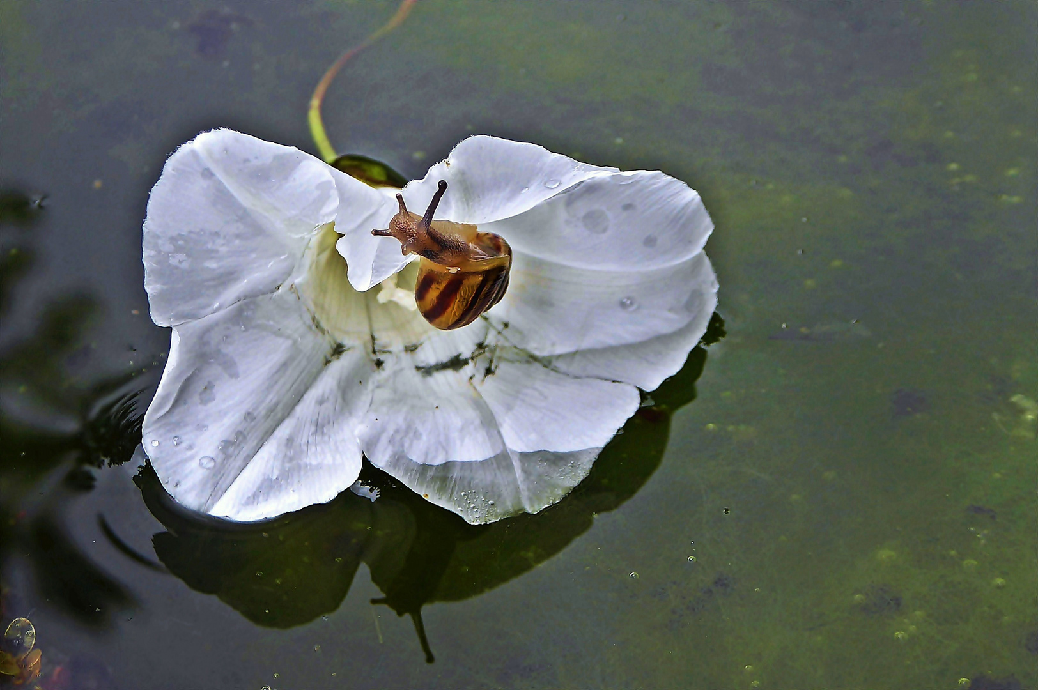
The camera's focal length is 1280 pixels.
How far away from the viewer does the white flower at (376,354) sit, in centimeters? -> 17.4 centimeters
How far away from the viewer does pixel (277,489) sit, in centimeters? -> 16.2 centimeters
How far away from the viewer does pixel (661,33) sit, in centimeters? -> 19.7 centimeters
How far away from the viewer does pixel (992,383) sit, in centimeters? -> 17.4 centimeters
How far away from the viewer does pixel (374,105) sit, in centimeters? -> 19.3 centimeters
